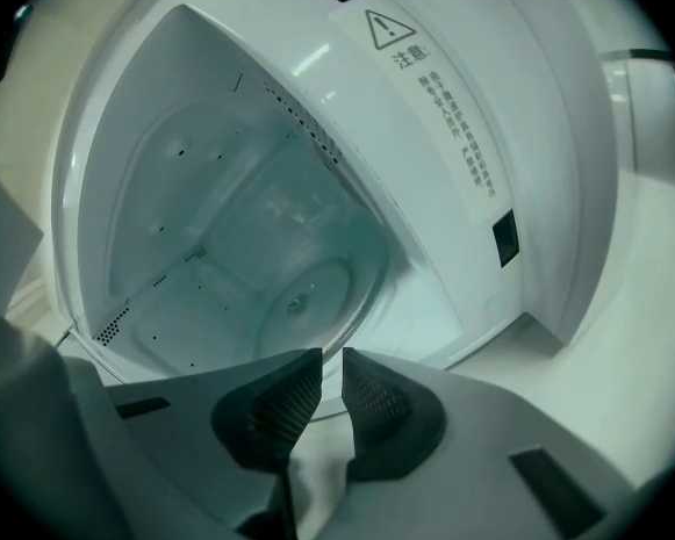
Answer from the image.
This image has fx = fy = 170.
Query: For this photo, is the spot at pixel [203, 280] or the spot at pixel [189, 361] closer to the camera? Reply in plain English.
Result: the spot at pixel [189, 361]
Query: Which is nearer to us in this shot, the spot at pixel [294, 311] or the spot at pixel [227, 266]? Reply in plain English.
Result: The spot at pixel [294, 311] is the nearer one.
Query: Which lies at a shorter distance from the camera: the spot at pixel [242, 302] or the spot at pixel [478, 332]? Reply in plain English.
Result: The spot at pixel [478, 332] is nearer the lens.
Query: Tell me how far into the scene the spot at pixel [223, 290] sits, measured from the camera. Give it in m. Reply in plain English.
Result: Roughly 0.305 metres.
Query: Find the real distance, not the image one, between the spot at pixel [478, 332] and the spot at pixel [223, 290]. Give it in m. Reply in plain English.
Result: Around 0.373 metres, point to point.
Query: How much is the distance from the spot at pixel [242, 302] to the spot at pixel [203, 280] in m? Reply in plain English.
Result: It's about 0.086 metres.
